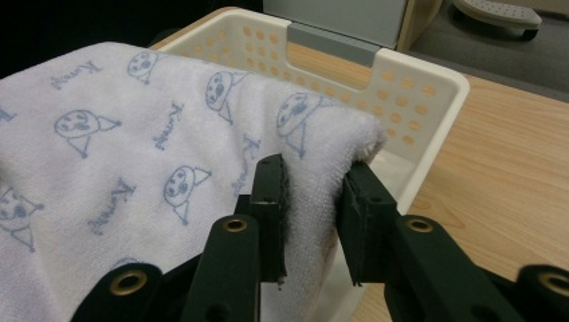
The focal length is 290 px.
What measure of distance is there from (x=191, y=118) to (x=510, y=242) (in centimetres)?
22.1

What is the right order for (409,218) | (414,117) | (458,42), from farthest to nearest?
(458,42)
(414,117)
(409,218)

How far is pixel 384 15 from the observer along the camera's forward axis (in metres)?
1.22

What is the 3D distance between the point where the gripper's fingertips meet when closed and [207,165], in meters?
0.04

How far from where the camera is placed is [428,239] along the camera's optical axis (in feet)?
0.21

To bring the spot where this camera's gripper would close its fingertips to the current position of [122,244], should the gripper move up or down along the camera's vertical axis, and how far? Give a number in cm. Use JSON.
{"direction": "down", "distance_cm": 2.6}

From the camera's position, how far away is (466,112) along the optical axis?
0.28m

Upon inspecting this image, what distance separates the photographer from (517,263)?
18.8 cm

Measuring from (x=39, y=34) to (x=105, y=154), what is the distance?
0.91m

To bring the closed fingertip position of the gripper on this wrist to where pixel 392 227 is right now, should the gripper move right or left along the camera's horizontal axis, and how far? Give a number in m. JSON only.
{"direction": "right", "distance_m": 0.018}

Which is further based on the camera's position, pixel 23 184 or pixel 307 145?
pixel 23 184

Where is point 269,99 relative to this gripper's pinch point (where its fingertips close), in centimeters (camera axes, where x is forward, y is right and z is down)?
(0.6, -1.5, -3.1)

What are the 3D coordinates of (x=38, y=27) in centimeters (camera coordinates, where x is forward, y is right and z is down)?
(75.1, -63.6, -34.5)

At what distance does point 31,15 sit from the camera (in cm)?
73.1

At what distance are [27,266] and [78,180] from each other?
3.5 centimetres

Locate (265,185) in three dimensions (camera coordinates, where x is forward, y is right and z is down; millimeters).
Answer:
(81, -5, 7)

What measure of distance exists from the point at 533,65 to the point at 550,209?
57.55 inches

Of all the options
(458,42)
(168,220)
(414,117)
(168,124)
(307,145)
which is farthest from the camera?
(458,42)

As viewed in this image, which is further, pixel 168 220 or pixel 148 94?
pixel 148 94

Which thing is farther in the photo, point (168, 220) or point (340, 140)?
point (168, 220)

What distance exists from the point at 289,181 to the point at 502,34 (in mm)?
1839

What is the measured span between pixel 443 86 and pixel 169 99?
0.17 meters

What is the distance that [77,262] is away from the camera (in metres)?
0.11

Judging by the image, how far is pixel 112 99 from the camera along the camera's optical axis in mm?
146

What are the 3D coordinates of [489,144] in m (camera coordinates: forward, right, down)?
(0.254, 0.180, -0.014)

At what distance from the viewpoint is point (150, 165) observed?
0.13 meters

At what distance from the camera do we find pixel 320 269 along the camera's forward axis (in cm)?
8.9
